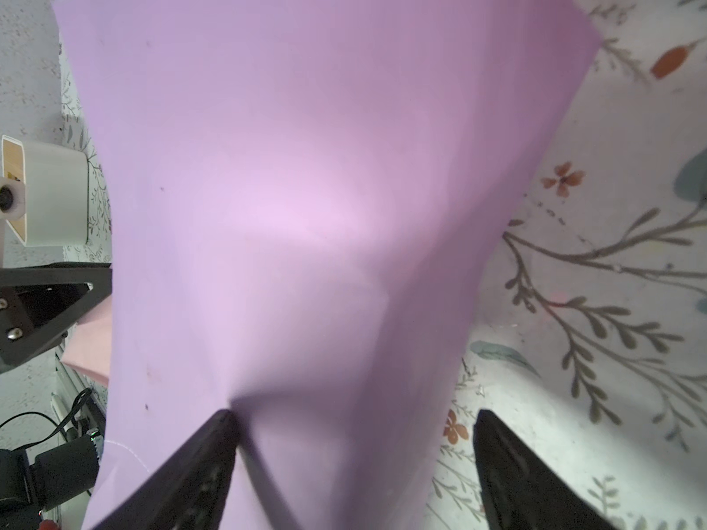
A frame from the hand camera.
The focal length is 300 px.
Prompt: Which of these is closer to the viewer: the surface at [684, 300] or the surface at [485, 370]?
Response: the surface at [684, 300]

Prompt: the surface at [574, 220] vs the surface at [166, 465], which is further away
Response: the surface at [574, 220]

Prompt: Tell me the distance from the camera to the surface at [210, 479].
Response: 8.0 centimetres

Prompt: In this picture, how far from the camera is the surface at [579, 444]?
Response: 10.3 centimetres

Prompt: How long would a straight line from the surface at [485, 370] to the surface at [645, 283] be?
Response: 5.9 centimetres

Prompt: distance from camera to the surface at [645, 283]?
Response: 9.0 centimetres

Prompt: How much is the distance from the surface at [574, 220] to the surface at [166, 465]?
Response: 13.5 centimetres

